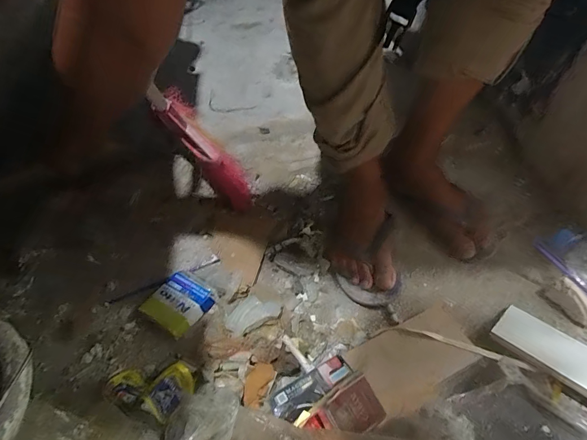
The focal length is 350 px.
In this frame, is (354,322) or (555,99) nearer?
(354,322)

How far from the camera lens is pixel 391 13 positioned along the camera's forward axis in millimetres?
407

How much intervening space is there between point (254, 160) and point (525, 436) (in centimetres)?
59.1

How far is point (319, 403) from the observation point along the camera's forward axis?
1.144 feet

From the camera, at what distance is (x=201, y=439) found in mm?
327

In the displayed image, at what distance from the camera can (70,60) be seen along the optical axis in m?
0.326

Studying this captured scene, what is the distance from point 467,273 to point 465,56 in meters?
0.309

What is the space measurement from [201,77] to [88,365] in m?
0.814

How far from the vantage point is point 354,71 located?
442mm

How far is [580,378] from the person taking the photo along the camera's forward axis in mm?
419

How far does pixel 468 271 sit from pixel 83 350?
569 millimetres

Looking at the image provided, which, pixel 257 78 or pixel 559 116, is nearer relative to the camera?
pixel 559 116

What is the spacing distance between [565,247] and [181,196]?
651mm

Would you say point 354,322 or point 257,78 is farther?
point 257,78

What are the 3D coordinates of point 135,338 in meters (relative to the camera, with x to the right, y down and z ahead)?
(-0.223, 0.167, 0.487)

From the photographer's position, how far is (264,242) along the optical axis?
58.8cm

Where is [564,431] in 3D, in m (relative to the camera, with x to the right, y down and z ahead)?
(0.285, 0.222, 0.363)

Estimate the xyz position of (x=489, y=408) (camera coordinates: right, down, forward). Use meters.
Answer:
(0.224, 0.215, 0.394)

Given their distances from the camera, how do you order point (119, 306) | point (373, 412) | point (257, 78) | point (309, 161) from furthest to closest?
point (257, 78), point (309, 161), point (119, 306), point (373, 412)

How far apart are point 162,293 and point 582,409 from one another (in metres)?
0.543

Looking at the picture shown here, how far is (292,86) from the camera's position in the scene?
93.3cm

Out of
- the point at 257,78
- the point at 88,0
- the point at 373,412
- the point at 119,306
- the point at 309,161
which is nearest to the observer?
the point at 88,0

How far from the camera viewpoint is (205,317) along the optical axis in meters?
0.501
